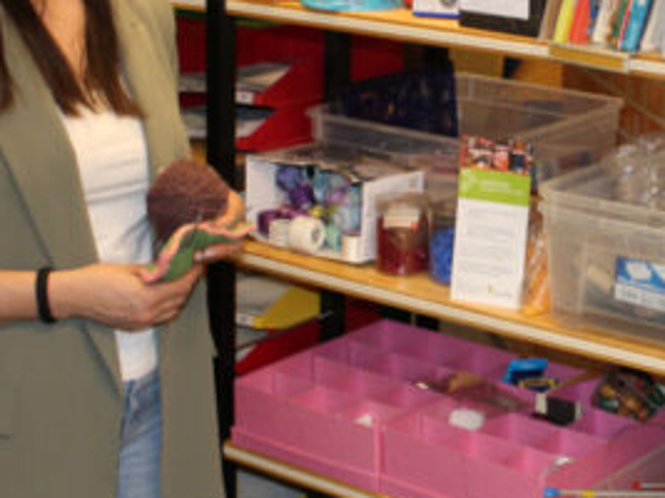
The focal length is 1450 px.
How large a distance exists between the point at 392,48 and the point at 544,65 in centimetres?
77

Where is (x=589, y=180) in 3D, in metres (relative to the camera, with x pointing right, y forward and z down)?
(0.39, 2.17, -0.10)

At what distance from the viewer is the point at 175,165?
203cm

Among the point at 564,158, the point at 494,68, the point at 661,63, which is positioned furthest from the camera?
the point at 494,68

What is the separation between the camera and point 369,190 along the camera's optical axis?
2361 mm

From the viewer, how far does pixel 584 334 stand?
6.87ft

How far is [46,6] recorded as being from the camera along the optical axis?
2.07m

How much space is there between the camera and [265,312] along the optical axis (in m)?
2.84

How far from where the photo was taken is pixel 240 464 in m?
2.68

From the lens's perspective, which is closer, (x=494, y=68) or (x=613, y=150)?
(x=613, y=150)

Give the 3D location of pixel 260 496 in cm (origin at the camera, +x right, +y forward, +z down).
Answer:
(-13, 287, 47)

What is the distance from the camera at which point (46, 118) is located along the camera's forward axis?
1.95 metres

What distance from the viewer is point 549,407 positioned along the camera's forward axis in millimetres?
2406

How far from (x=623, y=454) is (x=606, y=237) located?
45cm

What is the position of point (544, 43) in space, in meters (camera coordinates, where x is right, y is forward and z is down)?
(0.30, 2.05, -0.29)

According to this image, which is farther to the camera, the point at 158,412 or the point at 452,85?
the point at 452,85

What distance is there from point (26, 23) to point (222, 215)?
36 cm

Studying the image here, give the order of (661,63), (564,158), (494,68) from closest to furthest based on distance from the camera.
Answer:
1. (661,63)
2. (564,158)
3. (494,68)

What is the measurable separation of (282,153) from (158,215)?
21.1 inches

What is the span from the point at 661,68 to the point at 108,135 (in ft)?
2.50

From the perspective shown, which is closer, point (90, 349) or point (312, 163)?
point (90, 349)

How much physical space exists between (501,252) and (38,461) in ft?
2.35

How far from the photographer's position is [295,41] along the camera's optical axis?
2.84m
